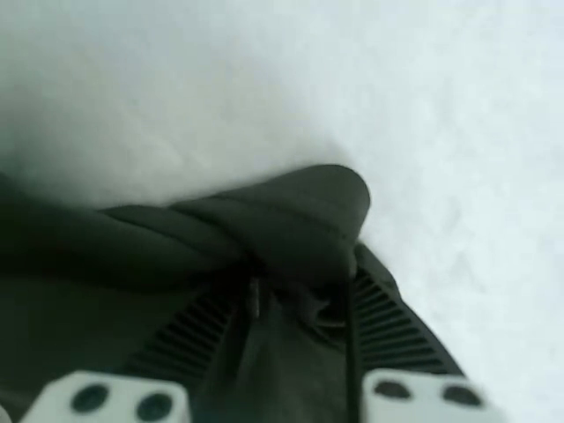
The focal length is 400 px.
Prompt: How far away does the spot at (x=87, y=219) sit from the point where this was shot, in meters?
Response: Around 0.111 meters.

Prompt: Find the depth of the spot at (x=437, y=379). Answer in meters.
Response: The depth is 0.077 meters.

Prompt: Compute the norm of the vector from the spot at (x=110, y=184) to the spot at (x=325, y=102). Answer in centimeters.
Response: Approximately 6.3 centimeters.

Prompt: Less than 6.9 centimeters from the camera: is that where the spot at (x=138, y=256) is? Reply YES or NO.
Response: NO

